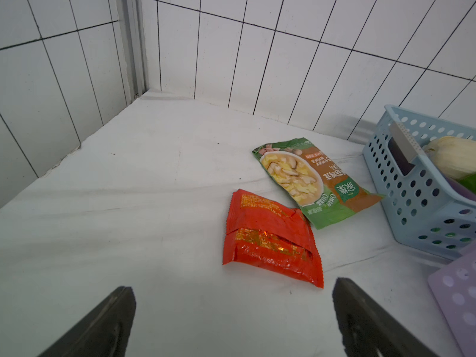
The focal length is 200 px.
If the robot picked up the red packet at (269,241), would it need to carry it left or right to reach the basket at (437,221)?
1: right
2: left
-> 1
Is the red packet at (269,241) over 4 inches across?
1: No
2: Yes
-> 1
